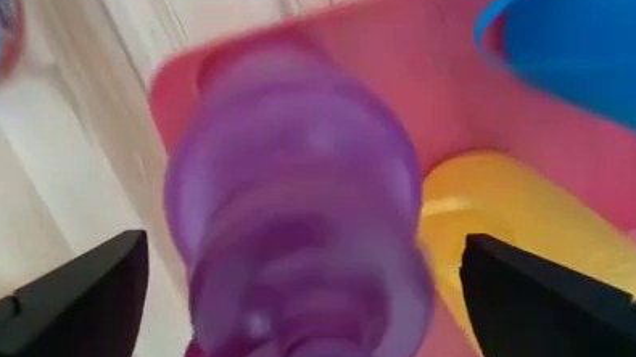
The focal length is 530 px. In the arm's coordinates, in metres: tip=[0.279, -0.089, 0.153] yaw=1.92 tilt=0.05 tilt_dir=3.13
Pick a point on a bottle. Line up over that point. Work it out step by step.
Bottle: pixel (292, 184)
Where the gripper would land: (305, 254)
Error right in the image: about -0.002 m
Error up in the image: about 0.014 m
Image right, in the arm's axes = (cos(yaw), sin(yaw)) = (cos(1.92), sin(1.92)) = (-0.342, 0.940)
Image up, in the arm's axes = (-sin(yaw), cos(yaw)) = (-0.940, -0.342)
Move = error right * image right + error up * image up = -0.002 * (-0.342, 0.940) + 0.014 * (-0.940, -0.342) = (-0.012, -0.007) m
Target = tip + move = (0.279, -0.089) + (-0.012, -0.007) = (0.267, -0.096) m
Distance to move = sqrt((-0.012)^2 + (-0.007)^2) = 0.014 m
Lined up before moving (within 0.02 m)? 0.014 < 0.02, so yes
